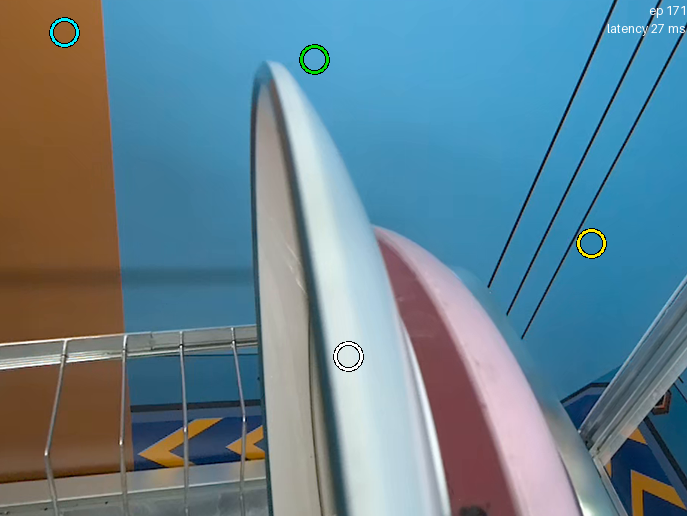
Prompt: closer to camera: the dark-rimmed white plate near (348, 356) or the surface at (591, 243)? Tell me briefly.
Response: Going with the dark-rimmed white plate near (348, 356).

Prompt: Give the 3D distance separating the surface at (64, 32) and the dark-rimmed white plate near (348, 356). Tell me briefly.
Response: Straight line: 31.6cm.

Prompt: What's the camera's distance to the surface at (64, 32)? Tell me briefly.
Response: Close to 31.7cm.

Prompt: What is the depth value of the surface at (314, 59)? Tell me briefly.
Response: Looks like 33.9cm.

